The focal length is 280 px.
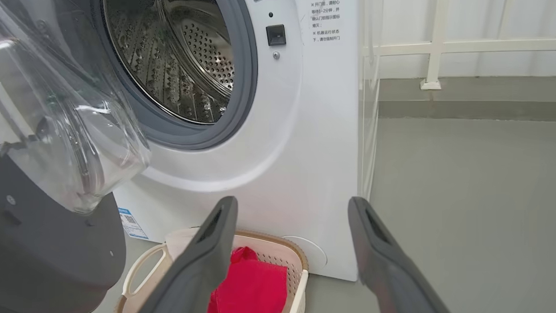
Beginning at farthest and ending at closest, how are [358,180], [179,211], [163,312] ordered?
[179,211]
[358,180]
[163,312]

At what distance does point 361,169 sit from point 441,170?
55.1cm

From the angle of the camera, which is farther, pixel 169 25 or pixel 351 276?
pixel 169 25

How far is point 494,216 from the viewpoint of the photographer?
65.2 centimetres

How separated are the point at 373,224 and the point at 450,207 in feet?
2.459

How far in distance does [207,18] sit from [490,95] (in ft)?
3.404

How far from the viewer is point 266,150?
454 mm

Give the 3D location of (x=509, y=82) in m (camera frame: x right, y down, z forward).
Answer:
(0.944, -0.301, 1.129)

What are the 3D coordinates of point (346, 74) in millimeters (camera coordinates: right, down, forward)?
(80, -95, 335)

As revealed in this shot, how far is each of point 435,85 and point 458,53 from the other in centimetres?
20.2

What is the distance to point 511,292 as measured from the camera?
0.489m

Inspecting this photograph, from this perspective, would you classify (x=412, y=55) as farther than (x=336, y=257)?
Yes

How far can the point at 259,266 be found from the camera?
0.499 meters

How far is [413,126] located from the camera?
3.592 ft

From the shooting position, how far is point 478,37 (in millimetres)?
1137

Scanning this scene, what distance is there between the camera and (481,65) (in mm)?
1207

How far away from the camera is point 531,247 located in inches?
22.15

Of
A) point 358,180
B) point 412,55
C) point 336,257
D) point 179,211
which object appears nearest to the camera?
point 358,180

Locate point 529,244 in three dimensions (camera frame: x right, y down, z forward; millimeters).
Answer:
(550, 192, 571)

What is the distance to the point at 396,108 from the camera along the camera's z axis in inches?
45.40

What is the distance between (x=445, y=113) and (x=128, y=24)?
1.095 m

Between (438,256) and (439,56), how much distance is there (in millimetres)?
868
